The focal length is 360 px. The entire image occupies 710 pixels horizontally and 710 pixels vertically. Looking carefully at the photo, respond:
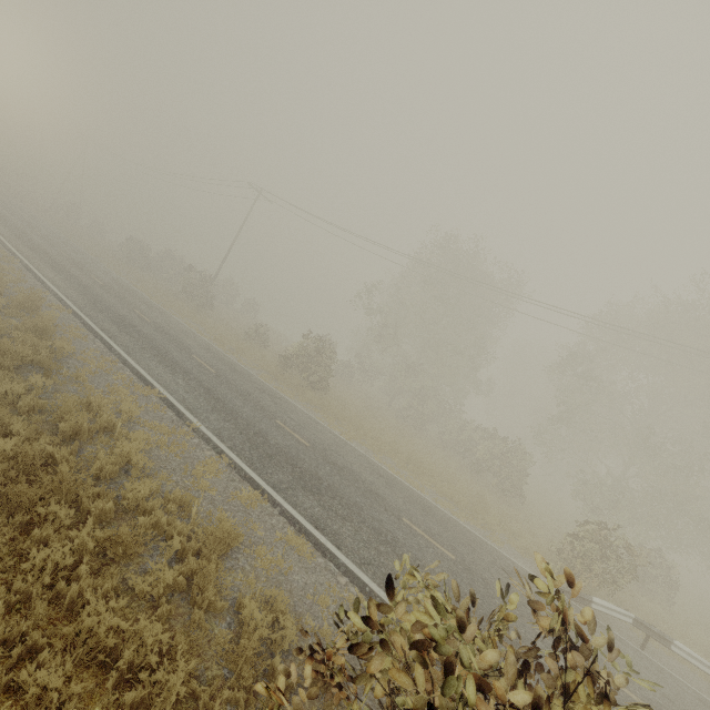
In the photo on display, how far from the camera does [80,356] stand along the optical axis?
1097 cm

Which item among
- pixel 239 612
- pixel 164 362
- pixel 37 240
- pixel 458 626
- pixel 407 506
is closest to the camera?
pixel 458 626

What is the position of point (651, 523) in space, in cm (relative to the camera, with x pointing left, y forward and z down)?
(-1582, 1892, 896)

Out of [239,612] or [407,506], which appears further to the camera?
[407,506]

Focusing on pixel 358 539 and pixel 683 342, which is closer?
pixel 358 539

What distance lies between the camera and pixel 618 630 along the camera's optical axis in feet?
38.3

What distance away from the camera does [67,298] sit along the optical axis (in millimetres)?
15570

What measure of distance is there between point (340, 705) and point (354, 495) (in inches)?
234

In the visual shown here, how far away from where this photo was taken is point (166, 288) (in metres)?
33.7

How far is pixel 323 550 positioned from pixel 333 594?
41.8 inches

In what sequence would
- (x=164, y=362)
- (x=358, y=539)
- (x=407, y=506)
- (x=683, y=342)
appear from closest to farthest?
(x=358, y=539) → (x=407, y=506) → (x=164, y=362) → (x=683, y=342)

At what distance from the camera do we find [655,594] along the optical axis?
1748 centimetres

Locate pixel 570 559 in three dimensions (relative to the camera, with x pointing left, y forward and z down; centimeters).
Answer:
(-800, 1316, 759)

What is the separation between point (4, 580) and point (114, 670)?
1.72 meters

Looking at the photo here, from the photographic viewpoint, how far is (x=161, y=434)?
9.22 m

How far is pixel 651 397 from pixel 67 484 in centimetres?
3010

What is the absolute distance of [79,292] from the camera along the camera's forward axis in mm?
17328

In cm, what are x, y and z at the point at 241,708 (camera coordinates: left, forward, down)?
(137, 427, 425)

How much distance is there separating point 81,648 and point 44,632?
1.58 ft

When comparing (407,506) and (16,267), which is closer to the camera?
(407,506)

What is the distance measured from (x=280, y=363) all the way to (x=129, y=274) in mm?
19599

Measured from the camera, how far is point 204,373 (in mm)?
14836

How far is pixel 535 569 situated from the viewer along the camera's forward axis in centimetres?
1316
